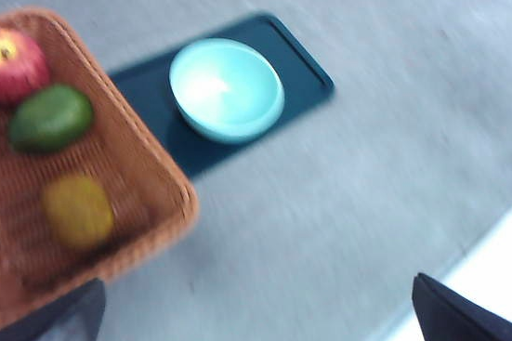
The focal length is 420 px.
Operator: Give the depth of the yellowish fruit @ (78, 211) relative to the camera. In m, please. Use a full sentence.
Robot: The yellowish fruit @ (78, 211) lies at roughly 0.364 meters from the camera.
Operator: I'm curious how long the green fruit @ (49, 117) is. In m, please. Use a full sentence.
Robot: Measured along its longest side, the green fruit @ (49, 117) is about 0.082 meters.
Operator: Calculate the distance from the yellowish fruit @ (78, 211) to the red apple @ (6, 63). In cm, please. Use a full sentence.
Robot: In the real scene, the yellowish fruit @ (78, 211) and the red apple @ (6, 63) are separated by 15.3 centimeters, point to point.
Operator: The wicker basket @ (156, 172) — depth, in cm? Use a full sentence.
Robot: The distance between the lens and the wicker basket @ (156, 172) is 40.0 centimeters.
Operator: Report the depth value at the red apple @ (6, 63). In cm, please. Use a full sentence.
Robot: The distance between the lens and the red apple @ (6, 63) is 38.4 centimeters.
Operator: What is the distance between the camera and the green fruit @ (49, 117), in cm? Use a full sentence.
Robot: The distance from the camera to the green fruit @ (49, 117) is 39.2 centimeters.
